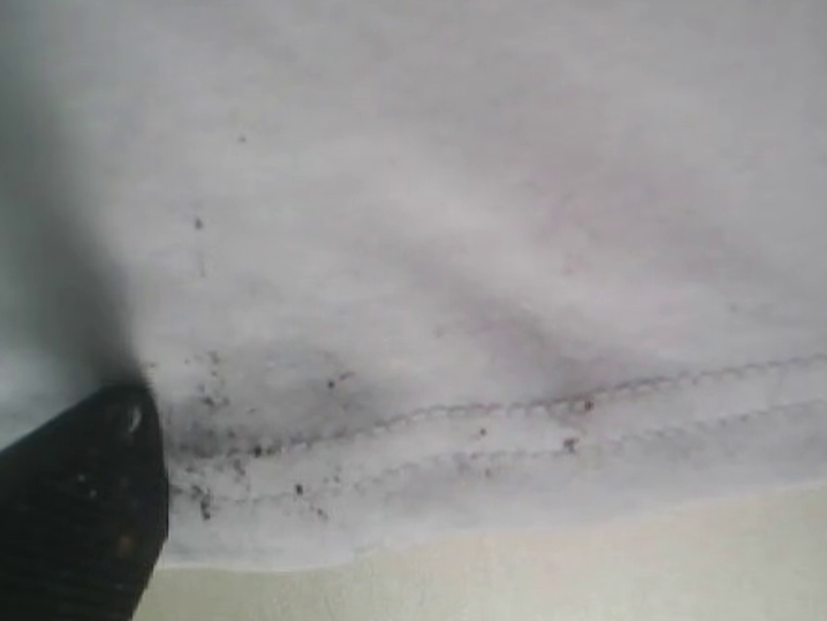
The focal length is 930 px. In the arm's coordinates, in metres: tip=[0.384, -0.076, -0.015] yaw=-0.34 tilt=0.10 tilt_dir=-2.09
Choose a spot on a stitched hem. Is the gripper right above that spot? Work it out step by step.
Stitched hem: at (553, 430)
Where the gripper would land: (542, 450)
Error right in the image ≈ 0.002 m
Error up in the image ≈ 0.002 m
Image right, in the arm's axes = (cos(yaw), sin(yaw)) = (cos(-0.34), sin(-0.34)) = (0.943, -0.333)
Image up, in the arm's axes = (-sin(yaw), cos(yaw)) = (0.333, 0.943)
Move = error right * image right + error up * image up = 0.002 * (0.943, -0.333) + 0.002 * (0.333, 0.943) = (0.003, 0.001) m
New position = tip + move = (0.384, -0.076) + (0.003, 0.001) = (0.387, -0.075) m
Distance to move = sqrt(0.003^2 + 0.001^2) = 0.003 m
Lined up (within 0.02 m)? 0.003 < 0.02, so yes
